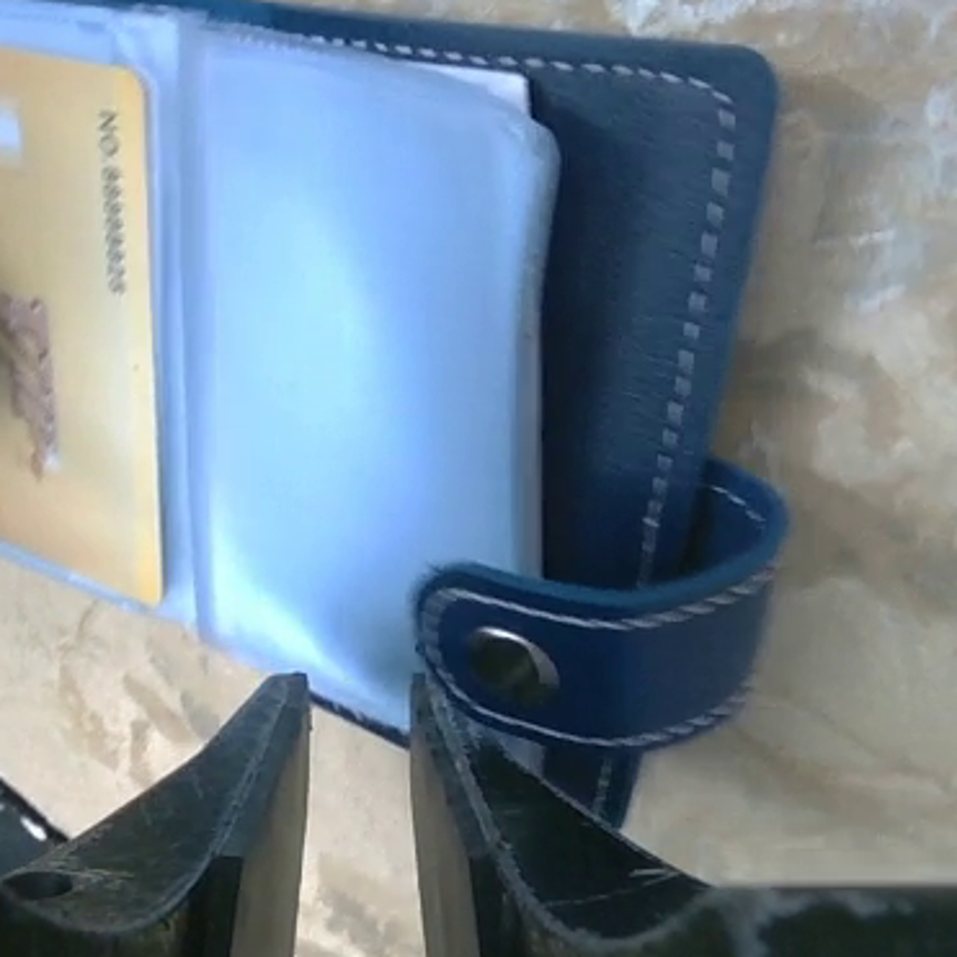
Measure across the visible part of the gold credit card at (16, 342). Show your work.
Actual size ~ 8.6 cm
Opposite edges: (7, 48), (24, 551)
Apparent size = sqrt((24 - 7)**2 + (551 - 48)**2) = 503 px
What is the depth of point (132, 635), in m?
0.204
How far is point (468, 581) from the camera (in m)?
0.110
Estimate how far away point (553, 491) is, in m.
0.126
